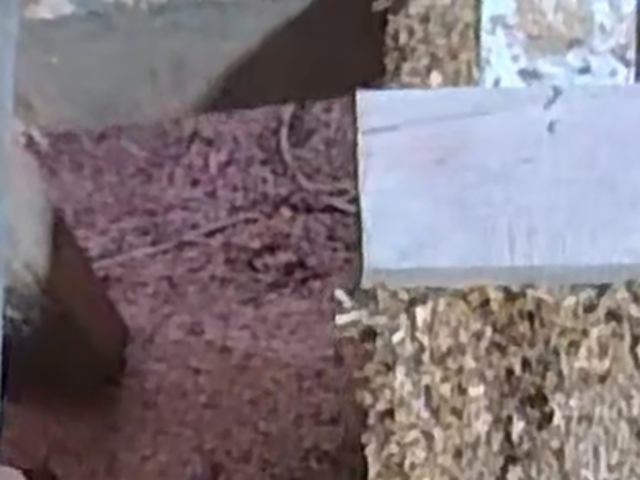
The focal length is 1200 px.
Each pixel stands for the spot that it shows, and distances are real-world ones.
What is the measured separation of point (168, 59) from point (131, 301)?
40.8 cm

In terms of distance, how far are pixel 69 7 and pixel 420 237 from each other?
0.247 meters

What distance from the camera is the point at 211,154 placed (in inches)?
44.64

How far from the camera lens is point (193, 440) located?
0.893 meters

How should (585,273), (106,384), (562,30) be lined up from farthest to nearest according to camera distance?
1. (106,384)
2. (562,30)
3. (585,273)

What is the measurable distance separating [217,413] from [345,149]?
12.58 inches

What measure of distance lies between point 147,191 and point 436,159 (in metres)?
0.693

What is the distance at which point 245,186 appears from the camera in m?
1.104

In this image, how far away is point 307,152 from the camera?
113.0 cm

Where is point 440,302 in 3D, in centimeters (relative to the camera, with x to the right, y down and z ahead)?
(4.7, 2.4, 46.4)

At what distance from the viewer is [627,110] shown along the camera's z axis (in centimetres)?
47.1

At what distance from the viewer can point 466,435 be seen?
0.455 meters

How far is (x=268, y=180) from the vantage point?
43.54 inches

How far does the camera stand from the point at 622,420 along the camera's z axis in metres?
0.437

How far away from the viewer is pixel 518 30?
51.9 centimetres

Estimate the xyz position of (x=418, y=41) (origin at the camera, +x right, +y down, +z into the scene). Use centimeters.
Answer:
(4.2, -8.3, 51.2)

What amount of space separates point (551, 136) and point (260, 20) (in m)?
0.199

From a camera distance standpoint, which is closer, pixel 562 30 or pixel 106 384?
pixel 562 30

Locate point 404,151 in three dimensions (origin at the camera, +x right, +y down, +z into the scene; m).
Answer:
(0.033, -0.034, 0.467)

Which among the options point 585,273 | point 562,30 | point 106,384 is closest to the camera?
point 585,273

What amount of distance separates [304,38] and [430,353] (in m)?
0.227
